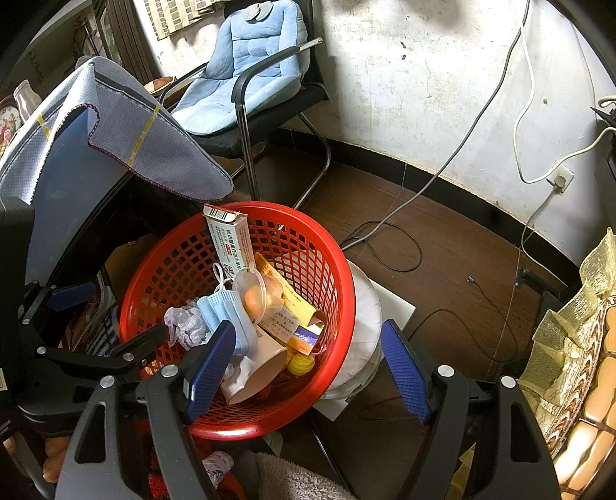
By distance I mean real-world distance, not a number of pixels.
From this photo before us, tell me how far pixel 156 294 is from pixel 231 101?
1.517ft

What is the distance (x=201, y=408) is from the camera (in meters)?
0.068

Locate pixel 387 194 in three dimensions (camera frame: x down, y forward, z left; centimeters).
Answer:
(-27.6, 91.7, -32.0)

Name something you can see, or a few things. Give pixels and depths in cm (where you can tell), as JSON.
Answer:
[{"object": "red mesh basket", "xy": [347, 277]}, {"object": "medicine box", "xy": [227, 239], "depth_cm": 21.0}, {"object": "white round tub", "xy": [366, 308], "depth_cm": 32.4}, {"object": "blue-cushioned chair", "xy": [246, 62], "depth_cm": 65.6}, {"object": "yellow carton", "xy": [289, 296], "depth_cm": 22.2}, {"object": "grey cloth", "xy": [154, 154], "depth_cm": 16.7}]

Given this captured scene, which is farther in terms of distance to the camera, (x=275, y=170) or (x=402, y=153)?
(x=275, y=170)

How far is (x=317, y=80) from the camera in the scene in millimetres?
681

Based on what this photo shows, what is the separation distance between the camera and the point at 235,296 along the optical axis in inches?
7.88

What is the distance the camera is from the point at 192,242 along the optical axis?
23.5cm

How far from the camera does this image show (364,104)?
73.0 centimetres

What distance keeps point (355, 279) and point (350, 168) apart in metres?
0.809

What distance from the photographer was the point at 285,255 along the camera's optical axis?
0.249 metres

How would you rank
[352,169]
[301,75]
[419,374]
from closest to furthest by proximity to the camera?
1. [419,374]
2. [301,75]
3. [352,169]

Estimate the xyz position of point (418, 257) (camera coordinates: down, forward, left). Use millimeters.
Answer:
(-14, 779, -384)

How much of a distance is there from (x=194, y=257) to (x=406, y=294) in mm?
671

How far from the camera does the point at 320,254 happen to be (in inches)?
7.94

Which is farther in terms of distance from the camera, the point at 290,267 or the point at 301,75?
the point at 301,75

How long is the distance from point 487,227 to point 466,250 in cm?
18.1

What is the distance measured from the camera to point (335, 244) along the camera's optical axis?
0.619 feet
